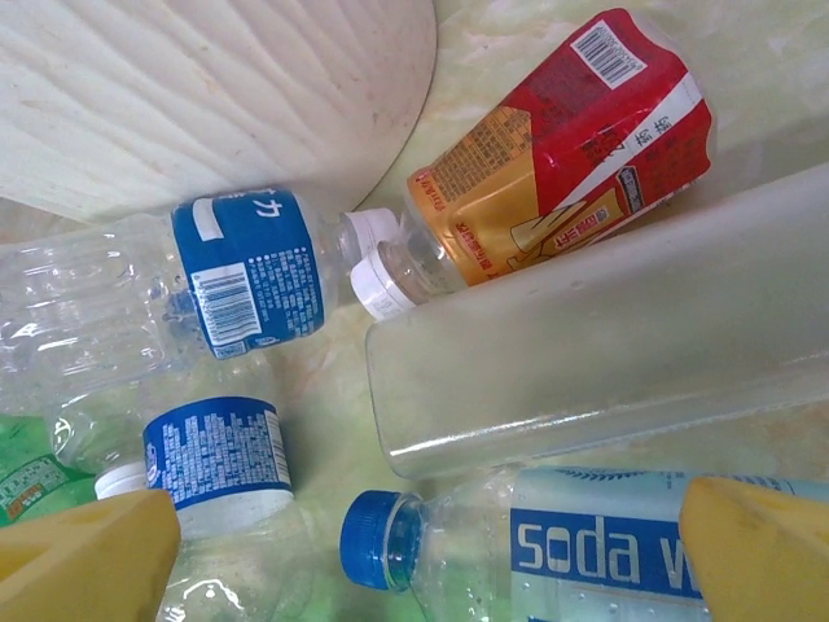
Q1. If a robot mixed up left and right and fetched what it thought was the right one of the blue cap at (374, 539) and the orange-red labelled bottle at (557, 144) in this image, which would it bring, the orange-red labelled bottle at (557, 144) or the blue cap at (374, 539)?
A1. the blue cap

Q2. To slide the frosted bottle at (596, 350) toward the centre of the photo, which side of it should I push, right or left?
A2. right

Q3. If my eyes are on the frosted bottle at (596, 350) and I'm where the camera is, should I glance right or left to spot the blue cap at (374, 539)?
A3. left

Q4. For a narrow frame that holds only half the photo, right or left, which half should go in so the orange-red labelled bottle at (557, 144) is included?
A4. right

